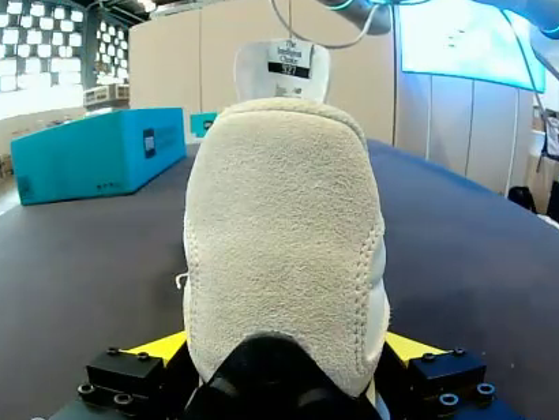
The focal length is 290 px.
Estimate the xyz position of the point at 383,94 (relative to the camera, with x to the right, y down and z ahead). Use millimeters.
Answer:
(788, -890, 1982)

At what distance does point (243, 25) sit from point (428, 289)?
2.475 metres

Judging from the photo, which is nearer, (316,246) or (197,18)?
(316,246)

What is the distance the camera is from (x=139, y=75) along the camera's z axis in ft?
7.534

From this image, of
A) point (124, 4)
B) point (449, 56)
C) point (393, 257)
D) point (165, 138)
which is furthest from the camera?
point (124, 4)

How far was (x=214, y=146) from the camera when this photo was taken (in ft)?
0.251

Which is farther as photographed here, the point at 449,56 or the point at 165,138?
the point at 449,56

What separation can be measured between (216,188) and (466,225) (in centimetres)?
32.1

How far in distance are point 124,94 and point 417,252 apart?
14.796 ft

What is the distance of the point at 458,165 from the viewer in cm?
221.4

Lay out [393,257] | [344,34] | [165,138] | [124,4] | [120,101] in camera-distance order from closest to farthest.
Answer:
1. [393,257]
2. [165,138]
3. [344,34]
4. [120,101]
5. [124,4]

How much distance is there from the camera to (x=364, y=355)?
6.6 centimetres

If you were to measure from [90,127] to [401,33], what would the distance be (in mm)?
2047

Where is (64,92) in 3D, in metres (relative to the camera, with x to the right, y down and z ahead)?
(-5.257, -2.959, 5.173)

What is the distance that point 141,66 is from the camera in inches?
89.05

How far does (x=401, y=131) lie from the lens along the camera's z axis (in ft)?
6.814

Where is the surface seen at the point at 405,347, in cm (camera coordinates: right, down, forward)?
(4.2, 4.5, 8.2)

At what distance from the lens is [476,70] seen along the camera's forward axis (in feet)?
4.614

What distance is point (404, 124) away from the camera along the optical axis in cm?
205.3

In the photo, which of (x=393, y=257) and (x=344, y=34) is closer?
(x=393, y=257)

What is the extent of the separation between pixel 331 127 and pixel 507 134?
296.9 centimetres

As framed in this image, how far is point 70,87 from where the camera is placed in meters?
5.285
